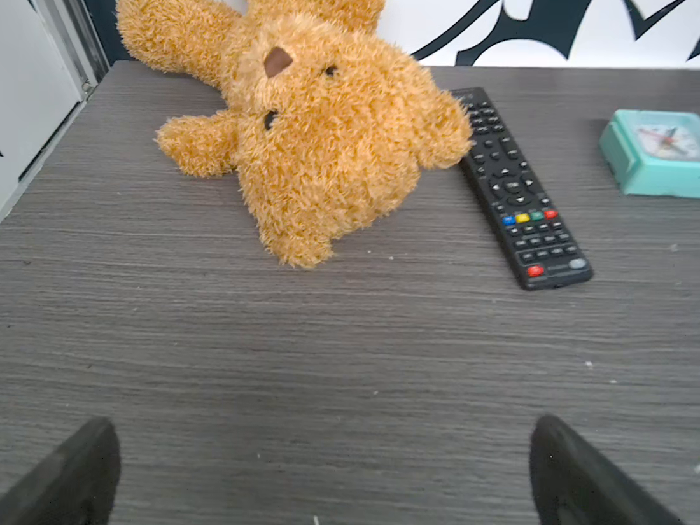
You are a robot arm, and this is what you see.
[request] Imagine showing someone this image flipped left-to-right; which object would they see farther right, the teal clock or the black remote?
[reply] The black remote.
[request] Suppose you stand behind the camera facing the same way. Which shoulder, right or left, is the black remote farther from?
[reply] Left.
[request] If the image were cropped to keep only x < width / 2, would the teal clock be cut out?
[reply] Yes.
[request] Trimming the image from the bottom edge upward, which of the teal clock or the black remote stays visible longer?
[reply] The teal clock.
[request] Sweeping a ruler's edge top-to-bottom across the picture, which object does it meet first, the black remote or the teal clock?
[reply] The teal clock.
